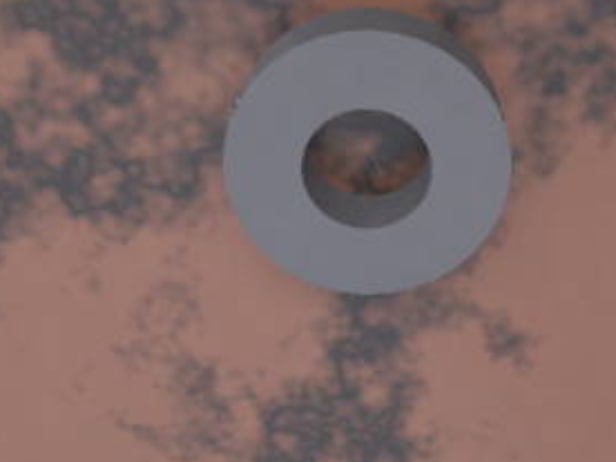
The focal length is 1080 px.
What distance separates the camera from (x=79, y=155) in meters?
0.289

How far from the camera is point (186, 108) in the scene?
11.05 inches

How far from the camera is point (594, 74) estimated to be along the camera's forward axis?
0.268 metres

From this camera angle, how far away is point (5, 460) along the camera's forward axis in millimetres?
339

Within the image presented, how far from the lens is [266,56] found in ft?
0.866

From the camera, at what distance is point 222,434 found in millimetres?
329
